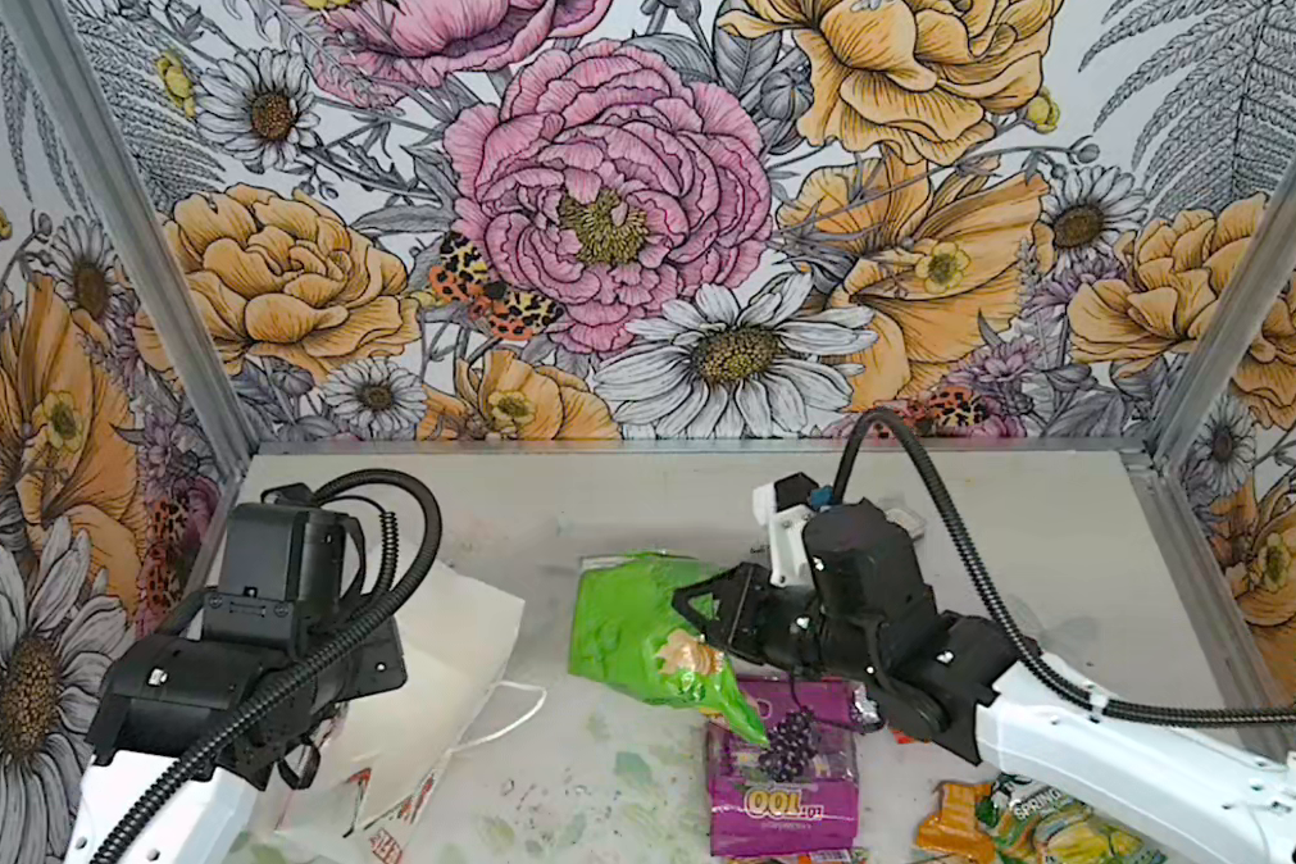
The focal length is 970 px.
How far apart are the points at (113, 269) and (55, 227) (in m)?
0.098
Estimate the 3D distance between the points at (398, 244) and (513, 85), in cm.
21.6
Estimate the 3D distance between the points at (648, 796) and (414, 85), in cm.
70.9
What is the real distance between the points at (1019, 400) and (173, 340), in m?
1.011
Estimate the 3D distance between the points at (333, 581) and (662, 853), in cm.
47.4
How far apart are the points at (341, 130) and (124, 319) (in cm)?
30.7
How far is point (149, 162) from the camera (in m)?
0.967
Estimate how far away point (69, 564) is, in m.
0.915
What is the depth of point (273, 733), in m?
0.478
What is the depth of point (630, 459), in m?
1.261
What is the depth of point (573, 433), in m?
1.255
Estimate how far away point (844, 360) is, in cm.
117.0
